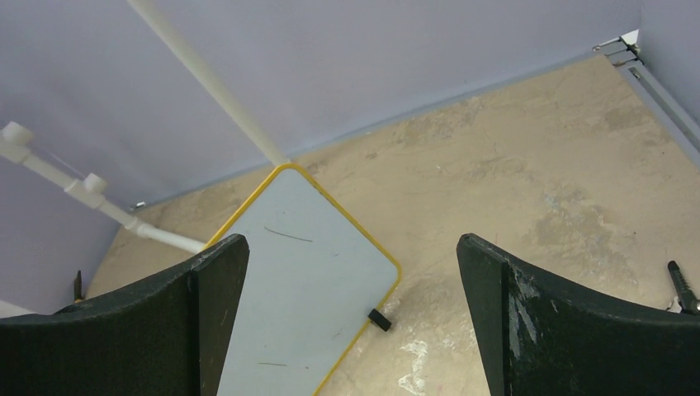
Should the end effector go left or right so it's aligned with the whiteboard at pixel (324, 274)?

left

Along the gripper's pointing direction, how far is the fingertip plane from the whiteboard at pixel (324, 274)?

14 cm

